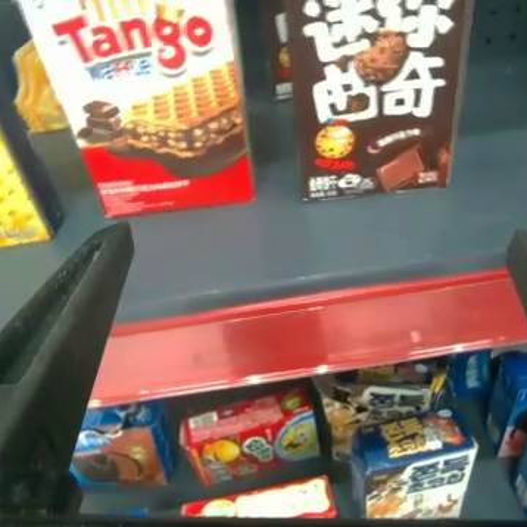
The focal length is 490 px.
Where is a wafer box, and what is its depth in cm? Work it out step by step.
Position in the image: (156, 96)
Endpoints: (64, 109), (243, 91)
Size in the image = √((243 − 64)² + (109 − 91)²) = 180 px
Real size ≈ 9.8 cm
Distance from the camera = focal length × real size / size in the image = 490 × 9.8 / 180 = 26.7 cm
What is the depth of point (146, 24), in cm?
23.8
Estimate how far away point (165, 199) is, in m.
0.302
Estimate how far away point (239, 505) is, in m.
0.500
